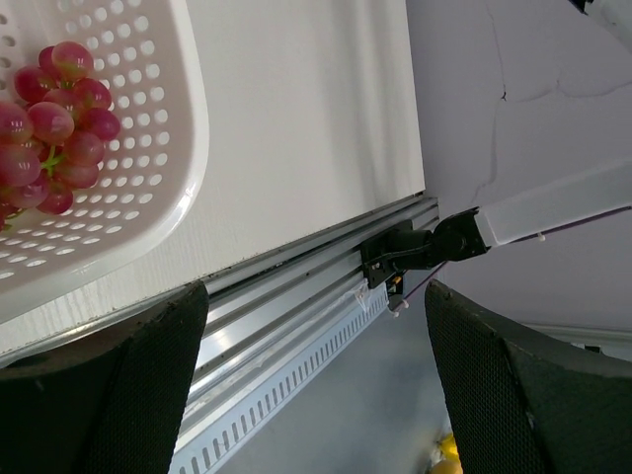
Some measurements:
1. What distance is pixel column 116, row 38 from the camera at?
That's 0.202 m.
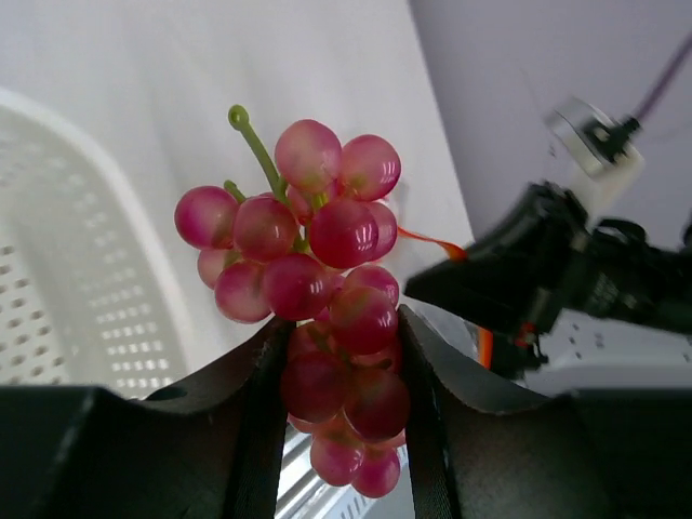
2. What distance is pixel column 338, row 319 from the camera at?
That's 0.113 m.
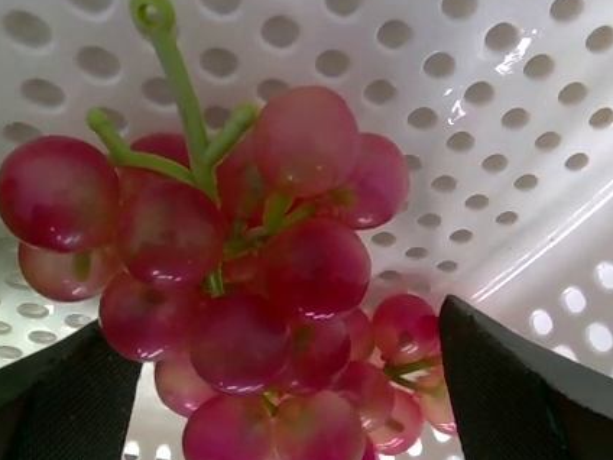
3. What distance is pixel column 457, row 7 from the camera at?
That's 0.098 m.
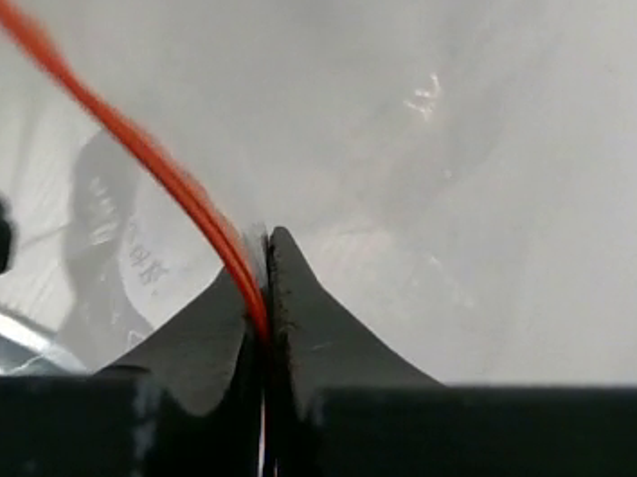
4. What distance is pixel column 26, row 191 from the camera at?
That's 0.293 m.
